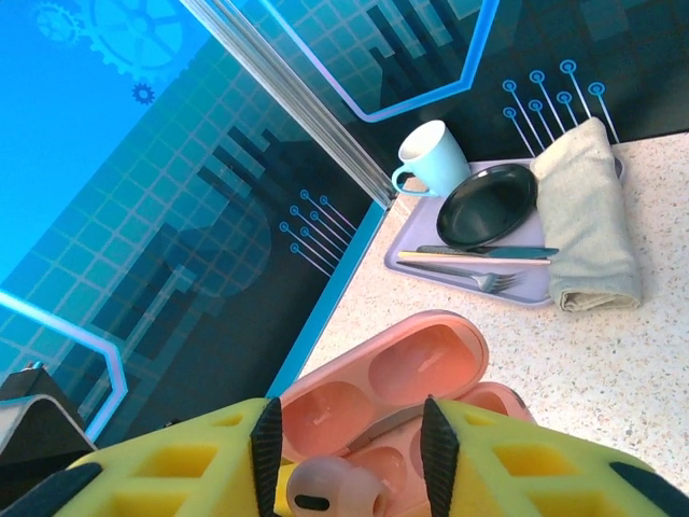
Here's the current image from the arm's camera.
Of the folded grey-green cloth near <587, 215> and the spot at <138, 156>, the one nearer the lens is the folded grey-green cloth near <587, 215>.
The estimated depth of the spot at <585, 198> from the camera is 473 millimeters.
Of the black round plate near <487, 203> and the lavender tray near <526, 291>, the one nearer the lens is the lavender tray.
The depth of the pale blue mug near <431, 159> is 626 millimeters.
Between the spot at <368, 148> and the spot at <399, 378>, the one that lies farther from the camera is the spot at <368, 148>.
